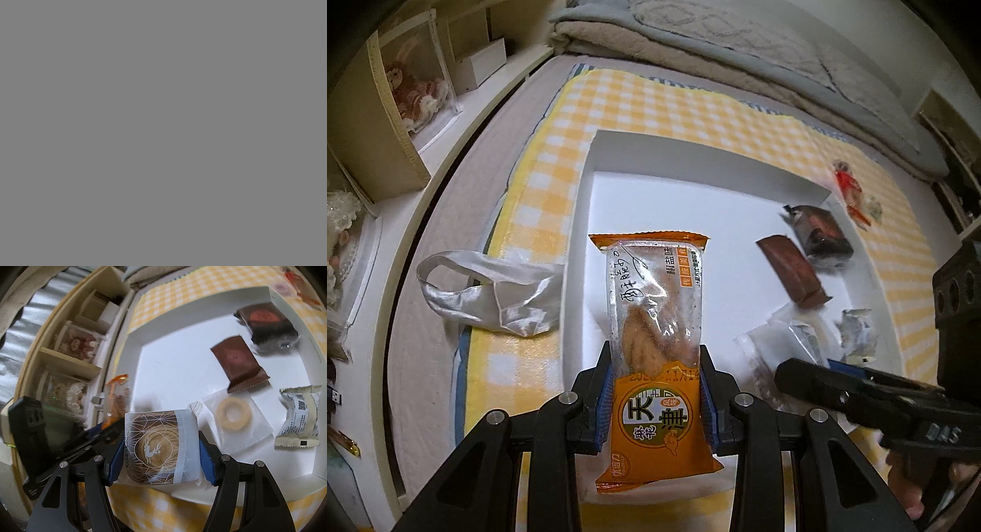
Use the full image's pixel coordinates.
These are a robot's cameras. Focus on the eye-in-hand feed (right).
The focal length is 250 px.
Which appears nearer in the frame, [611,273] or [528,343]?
[611,273]

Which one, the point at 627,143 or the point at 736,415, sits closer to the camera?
the point at 736,415

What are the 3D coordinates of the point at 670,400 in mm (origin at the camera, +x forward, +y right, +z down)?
(95, 6, 46)

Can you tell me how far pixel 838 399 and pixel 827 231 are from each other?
23.2 cm

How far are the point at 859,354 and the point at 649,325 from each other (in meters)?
0.23

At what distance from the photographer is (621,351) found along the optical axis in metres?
0.10

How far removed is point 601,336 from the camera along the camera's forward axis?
17.1cm

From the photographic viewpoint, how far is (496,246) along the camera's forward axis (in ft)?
0.55

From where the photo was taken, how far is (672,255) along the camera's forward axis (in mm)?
112

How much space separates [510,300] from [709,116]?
1.312 ft

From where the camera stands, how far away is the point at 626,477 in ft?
0.28

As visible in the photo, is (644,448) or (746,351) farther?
(746,351)

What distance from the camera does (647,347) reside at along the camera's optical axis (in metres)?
0.10

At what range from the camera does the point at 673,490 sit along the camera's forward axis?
13.3 cm

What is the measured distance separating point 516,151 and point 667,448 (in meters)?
0.32

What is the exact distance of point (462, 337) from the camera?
145mm

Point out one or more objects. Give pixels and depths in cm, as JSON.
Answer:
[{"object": "white shallow box", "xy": [638, 151], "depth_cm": 21.8}, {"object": "orange fried-twist snack packet", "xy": [654, 328], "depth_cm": 10.2}, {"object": "red snack", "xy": [849, 184], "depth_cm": 33.6}, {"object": "silver fabric bag", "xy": [490, 295], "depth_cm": 13.8}, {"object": "yellow checked cloth", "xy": [654, 107], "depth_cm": 32.0}]

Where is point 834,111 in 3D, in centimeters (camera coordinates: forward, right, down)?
(53.0, 59.6, -58.1)
